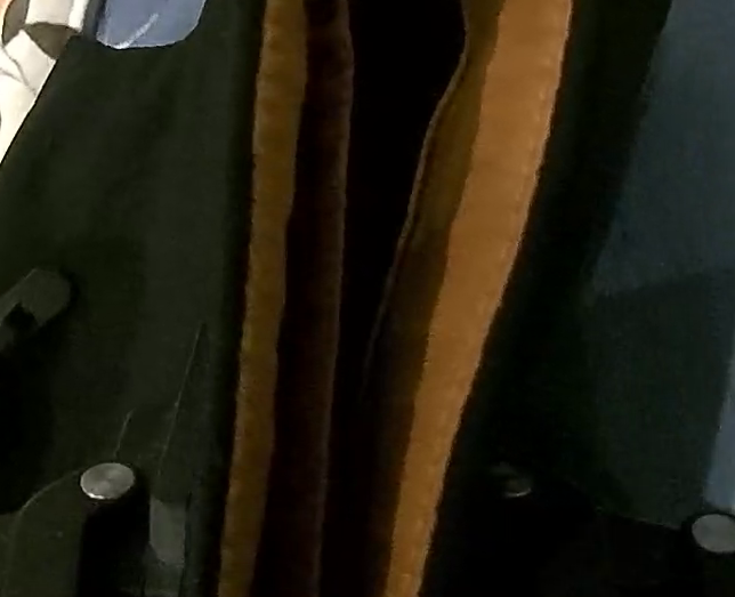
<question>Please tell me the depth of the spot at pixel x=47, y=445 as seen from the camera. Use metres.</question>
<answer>0.246</answer>
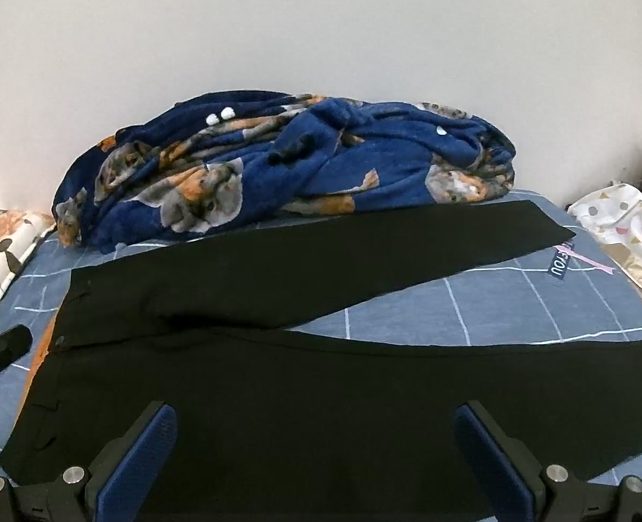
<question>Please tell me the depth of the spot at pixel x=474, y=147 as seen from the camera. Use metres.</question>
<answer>0.533</answer>
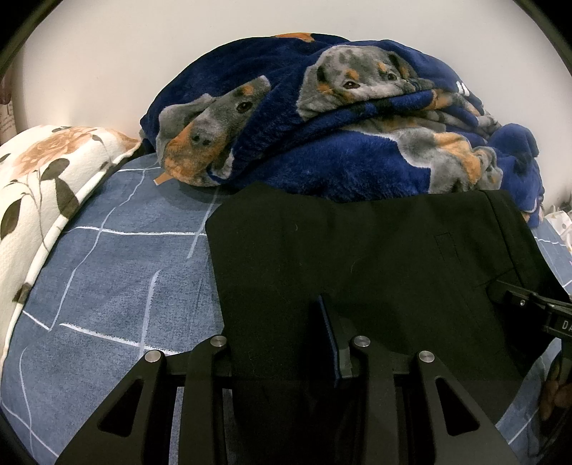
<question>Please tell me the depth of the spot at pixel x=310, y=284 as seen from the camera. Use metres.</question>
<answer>0.126</answer>
